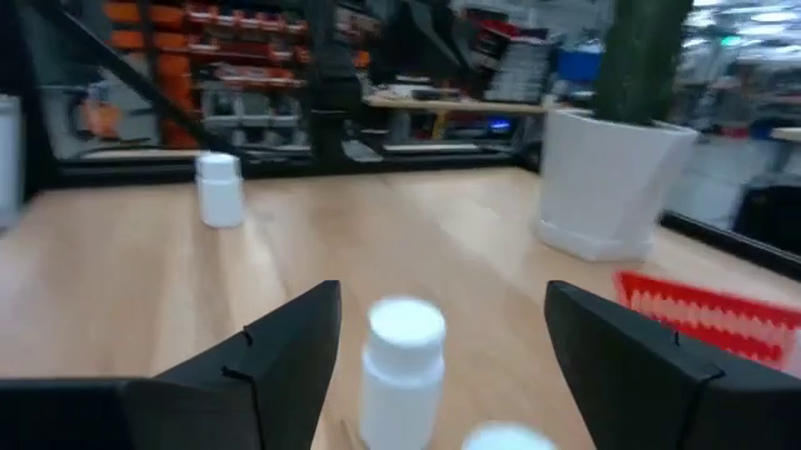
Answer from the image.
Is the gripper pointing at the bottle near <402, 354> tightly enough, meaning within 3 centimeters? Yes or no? no
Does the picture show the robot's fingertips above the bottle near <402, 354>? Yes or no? yes
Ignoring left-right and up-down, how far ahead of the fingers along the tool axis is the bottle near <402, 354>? 0.049 meters
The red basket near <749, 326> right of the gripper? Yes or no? yes
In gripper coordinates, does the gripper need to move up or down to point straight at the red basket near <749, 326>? down
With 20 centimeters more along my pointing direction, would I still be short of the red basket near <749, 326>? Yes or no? no
